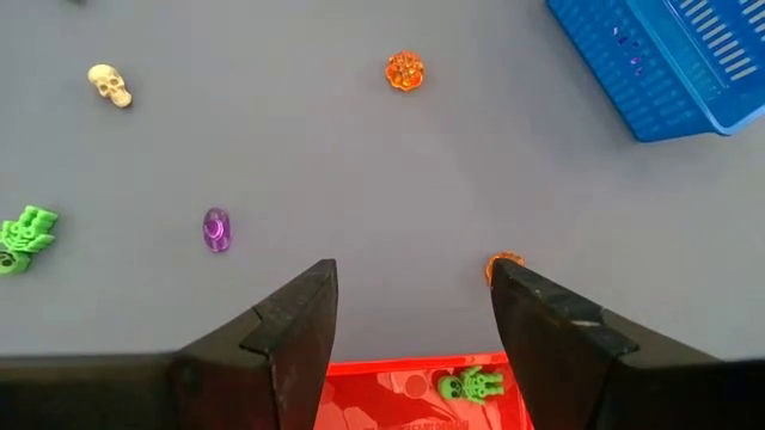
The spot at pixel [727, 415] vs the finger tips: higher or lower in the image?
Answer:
Lower
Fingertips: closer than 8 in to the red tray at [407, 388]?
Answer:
Yes
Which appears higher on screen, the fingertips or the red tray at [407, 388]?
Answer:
The fingertips
